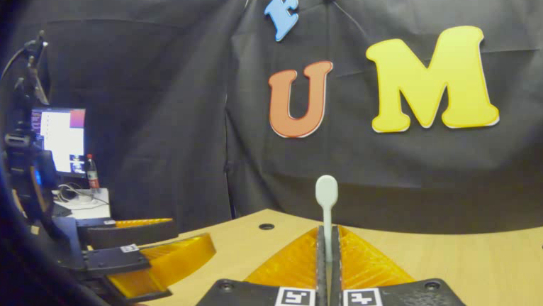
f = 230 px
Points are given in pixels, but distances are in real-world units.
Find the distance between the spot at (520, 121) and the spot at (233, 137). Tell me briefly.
roughly 1149 millimeters
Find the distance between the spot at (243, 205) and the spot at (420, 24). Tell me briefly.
roughly 1135 millimeters
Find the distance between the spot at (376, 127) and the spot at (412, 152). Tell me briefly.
roughly 133 millimeters
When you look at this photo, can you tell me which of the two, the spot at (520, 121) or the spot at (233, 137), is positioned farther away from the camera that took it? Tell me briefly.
The farther one is the spot at (233, 137).
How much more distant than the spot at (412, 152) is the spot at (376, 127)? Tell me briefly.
Just about 79 millimeters.
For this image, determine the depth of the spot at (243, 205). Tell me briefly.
Depth: 1130 millimeters.
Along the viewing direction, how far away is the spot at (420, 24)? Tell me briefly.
The depth is 445 millimeters.
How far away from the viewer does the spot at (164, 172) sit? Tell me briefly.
The camera is 996 millimeters from the spot at (164, 172).
